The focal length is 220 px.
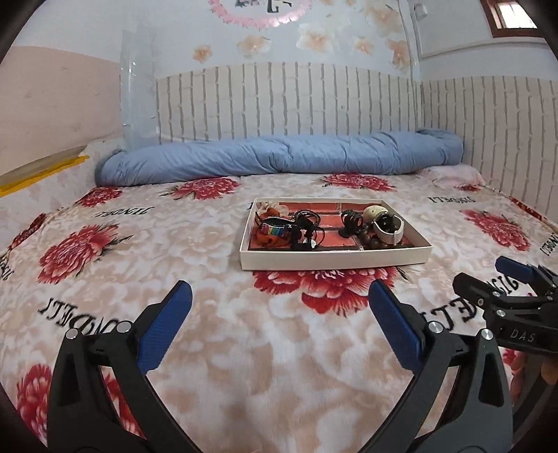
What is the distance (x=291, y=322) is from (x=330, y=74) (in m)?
1.374

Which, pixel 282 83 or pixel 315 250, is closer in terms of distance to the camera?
pixel 315 250

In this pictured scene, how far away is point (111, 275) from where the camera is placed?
28.4cm

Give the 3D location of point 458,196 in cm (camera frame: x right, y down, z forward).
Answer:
(73.4, -10.4, 64.9)

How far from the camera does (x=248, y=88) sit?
3.625 feet

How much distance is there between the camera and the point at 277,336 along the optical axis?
0.216 meters

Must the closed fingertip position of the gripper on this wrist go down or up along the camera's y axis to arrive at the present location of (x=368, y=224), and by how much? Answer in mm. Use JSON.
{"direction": "up", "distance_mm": 30}

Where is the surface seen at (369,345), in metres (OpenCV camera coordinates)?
(0.098, 0.135, 0.192)

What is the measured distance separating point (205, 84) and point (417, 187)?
127.2 centimetres

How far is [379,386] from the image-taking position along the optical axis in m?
0.142

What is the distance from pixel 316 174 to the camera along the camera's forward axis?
888 millimetres

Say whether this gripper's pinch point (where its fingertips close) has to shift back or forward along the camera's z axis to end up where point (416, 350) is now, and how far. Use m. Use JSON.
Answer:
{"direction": "back", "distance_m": 0.075}

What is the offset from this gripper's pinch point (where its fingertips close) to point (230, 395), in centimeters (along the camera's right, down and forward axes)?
(-4.4, 12.3, 1.4)

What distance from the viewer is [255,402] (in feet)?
0.459

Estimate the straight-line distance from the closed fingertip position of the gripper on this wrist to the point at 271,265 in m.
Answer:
0.188

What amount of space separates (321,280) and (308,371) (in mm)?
149

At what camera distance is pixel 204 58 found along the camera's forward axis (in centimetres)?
98.5

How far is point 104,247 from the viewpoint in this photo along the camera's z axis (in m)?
0.360

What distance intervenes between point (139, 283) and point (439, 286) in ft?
1.550

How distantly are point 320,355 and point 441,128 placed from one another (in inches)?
60.07

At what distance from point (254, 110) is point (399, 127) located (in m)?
0.998

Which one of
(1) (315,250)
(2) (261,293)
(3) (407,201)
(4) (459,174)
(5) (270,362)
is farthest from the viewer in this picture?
(4) (459,174)

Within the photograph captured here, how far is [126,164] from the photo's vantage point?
833mm

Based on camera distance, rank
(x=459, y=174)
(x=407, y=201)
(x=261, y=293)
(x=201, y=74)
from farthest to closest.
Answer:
(x=201, y=74) → (x=459, y=174) → (x=407, y=201) → (x=261, y=293)

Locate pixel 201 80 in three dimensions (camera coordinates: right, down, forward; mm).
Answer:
(-475, -865, 1051)

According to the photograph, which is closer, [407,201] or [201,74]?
[407,201]

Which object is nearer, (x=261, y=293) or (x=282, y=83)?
(x=261, y=293)
